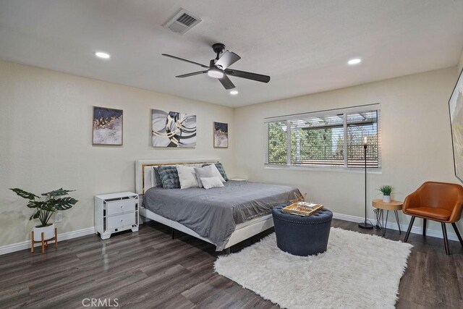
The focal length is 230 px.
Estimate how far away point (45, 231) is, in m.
3.123
